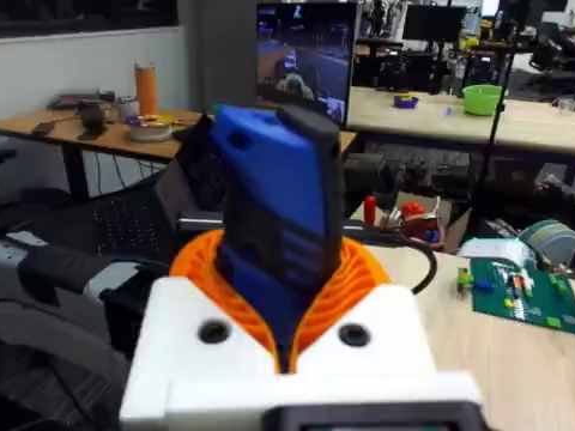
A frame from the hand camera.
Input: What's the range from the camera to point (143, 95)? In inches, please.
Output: Measured from the camera, point (143, 95) is 78.2 inches away.
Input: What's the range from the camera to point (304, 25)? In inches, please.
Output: Measured from the camera, point (304, 25) is 61.1 inches away.
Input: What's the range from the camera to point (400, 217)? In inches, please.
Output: Measured from the camera, point (400, 217) is 49.2 inches away.
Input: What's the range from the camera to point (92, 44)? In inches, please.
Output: Measured from the camera, point (92, 44) is 103.0 inches away.
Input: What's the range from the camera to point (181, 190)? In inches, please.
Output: Measured from the camera, point (181, 190) is 35.6 inches away.
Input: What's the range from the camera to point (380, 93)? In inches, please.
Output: Measured from the camera, point (380, 93) is 111.7 inches away.
